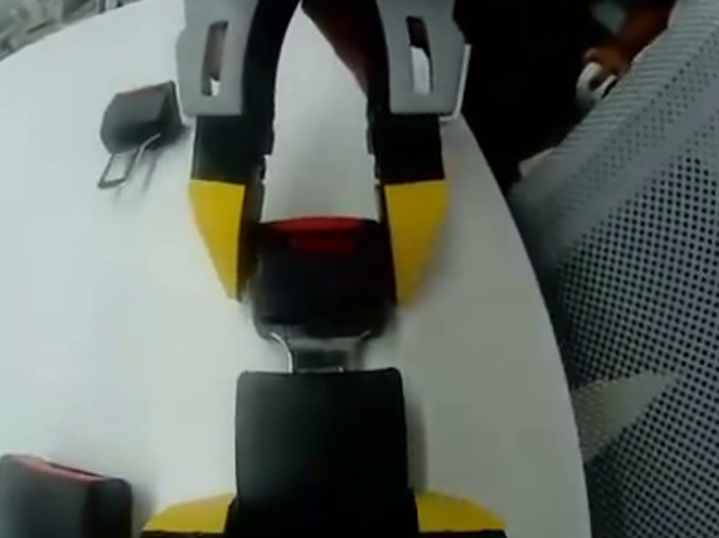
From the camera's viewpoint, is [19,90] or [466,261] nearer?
[466,261]

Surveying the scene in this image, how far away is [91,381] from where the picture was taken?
12.8 centimetres

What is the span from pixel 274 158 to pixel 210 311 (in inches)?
3.64

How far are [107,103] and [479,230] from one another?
0.887ft

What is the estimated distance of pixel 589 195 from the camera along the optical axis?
16.5 cm

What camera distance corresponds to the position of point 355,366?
14.3cm

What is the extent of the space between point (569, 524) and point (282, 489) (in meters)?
0.117

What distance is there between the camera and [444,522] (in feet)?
0.262

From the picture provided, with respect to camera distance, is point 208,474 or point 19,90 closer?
point 208,474

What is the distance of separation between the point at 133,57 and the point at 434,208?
0.317 meters

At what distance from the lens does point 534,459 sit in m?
0.128

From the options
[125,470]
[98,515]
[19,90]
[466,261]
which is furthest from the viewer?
[19,90]

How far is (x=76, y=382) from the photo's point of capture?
0.127 meters

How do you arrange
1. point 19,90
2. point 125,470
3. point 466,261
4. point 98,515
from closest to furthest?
point 98,515, point 125,470, point 466,261, point 19,90

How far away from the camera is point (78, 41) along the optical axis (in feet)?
1.059

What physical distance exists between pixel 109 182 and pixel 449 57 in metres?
0.177

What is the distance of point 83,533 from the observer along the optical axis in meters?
0.076

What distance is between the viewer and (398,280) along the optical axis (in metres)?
0.141

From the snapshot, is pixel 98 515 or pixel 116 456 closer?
pixel 98 515

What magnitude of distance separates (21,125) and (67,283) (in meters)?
0.211

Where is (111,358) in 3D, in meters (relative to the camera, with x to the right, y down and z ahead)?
(-0.102, 0.036, 0.134)

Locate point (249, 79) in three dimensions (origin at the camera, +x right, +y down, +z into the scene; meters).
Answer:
(-0.036, -0.067, 0.120)

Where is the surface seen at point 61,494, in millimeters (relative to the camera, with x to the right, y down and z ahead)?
(-93, 71, 81)
